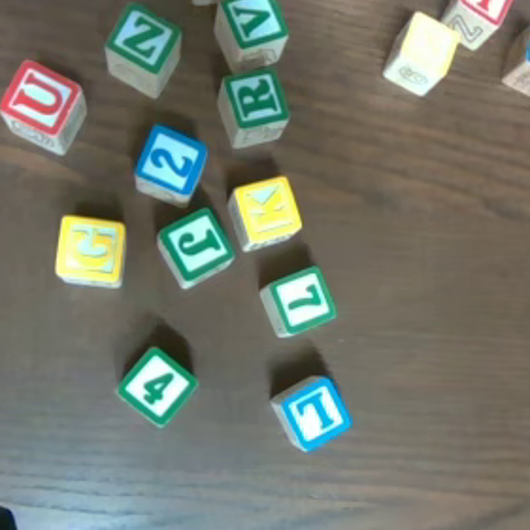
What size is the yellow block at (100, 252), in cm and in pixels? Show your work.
Actual size ≈ 3.0 cm
Endpoints: (59, 247), (123, 256)
Size in the image = sqrt((123 - 59)^2 + (256 - 247)^2) = 65 px
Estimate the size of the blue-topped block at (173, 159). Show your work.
Actual size ≈ 3.4 cm
Endpoints: (158, 197), (183, 135)
Size in the image = sqrt((183 - 158)^2 + (197 - 135)^2) = 67 px
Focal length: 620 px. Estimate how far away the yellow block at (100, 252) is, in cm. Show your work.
Distance = focal length * actual size / size in the image = 620 * 3.0 / 65 = 28.6 cm
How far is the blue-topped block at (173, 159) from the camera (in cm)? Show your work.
Distance = focal length * actual size / size in the image = 620 * 3.4 / 67 = 31.5 cm
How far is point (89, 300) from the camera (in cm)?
33.0
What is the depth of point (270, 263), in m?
0.35
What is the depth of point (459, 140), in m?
0.39
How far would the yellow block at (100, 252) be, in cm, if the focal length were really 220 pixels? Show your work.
Distance = focal length * actual size / size in the image = 220 * 3.0 / 65 = 10.2 cm
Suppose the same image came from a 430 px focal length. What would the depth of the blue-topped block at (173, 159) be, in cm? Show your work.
Distance = focal length * actual size / size in the image = 430 * 3.4 / 67 = 21.8 cm
